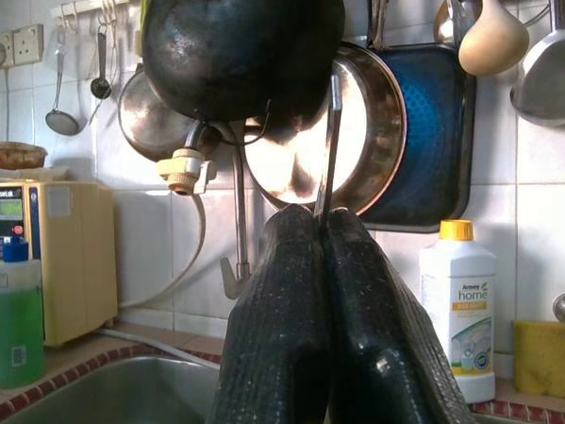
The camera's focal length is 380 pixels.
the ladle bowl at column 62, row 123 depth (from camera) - 787 mm
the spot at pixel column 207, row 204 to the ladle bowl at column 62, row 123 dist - 381 mm
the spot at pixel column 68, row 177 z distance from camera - 809 mm
